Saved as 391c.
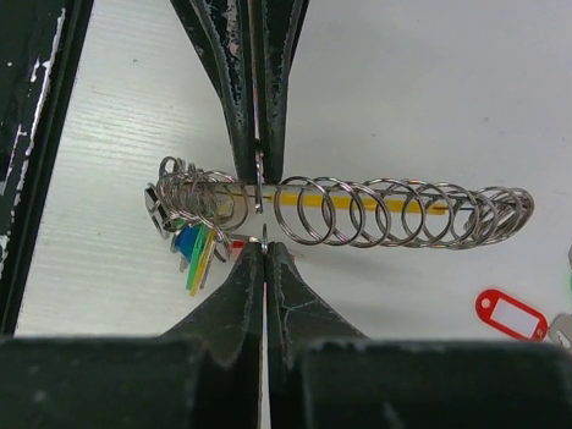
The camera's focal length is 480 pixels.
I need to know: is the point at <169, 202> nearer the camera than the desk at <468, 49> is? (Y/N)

Y

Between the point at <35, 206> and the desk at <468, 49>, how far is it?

approx 29.7 centimeters

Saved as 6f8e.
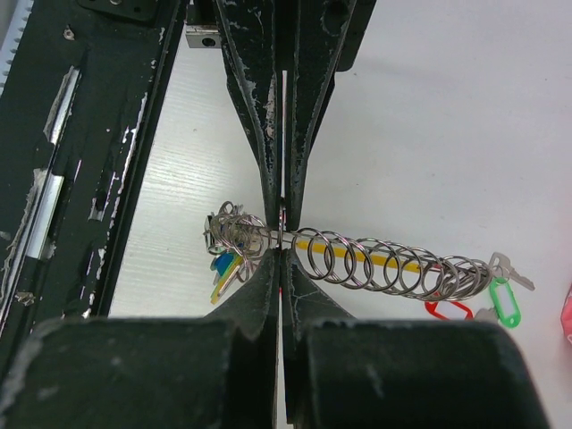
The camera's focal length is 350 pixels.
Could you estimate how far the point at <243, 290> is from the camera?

9.7 centimeters from the camera.

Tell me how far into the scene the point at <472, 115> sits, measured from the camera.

Around 36.2 centimeters.

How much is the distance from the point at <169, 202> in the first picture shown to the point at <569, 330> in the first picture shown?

It's about 26.8 centimeters.

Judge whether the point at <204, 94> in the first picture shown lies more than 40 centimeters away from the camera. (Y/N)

N

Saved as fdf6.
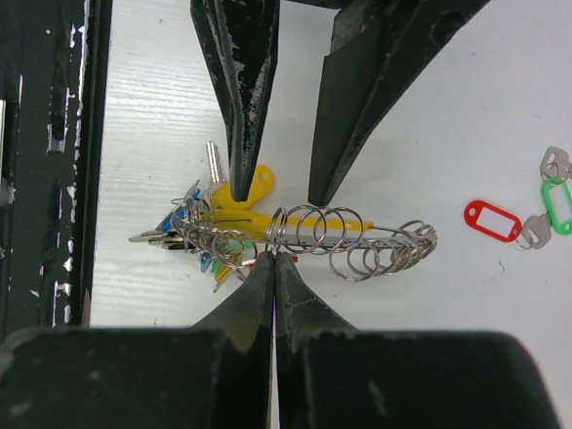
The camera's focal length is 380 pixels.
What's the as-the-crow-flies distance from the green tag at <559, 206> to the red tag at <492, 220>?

Approximately 5.9 centimeters.

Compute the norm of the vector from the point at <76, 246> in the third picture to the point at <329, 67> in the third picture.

Around 20.6 centimeters, point to point.

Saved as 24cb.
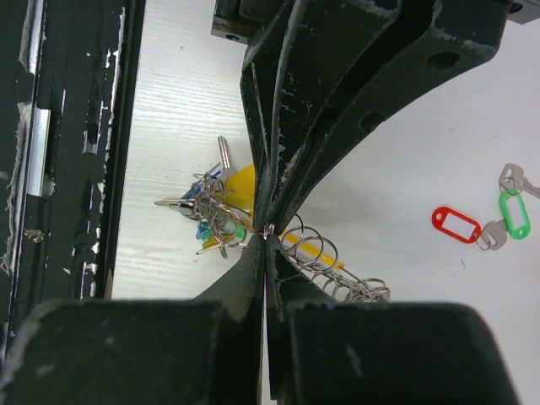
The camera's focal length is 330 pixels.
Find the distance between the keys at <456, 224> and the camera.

Approximately 29.5 centimeters.

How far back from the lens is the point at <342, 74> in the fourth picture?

About 8.9 centimeters from the camera.

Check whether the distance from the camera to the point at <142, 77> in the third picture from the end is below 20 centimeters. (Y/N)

N

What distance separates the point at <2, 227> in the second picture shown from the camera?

Close to 27.2 centimeters.

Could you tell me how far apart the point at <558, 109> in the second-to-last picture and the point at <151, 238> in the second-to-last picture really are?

About 32.6 centimeters.

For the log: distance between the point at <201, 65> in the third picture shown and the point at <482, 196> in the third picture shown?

roughly 23.1 centimeters

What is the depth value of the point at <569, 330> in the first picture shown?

Somewhere near 31.0 centimeters.

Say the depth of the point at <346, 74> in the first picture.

It's about 31.0 centimeters away.

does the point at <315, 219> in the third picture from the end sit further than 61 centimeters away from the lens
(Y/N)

N

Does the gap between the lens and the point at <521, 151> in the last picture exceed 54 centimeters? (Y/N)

N

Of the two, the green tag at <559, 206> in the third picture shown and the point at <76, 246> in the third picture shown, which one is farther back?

The green tag at <559, 206> in the third picture shown sits farther back.

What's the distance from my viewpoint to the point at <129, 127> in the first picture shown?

About 28.5 centimeters.

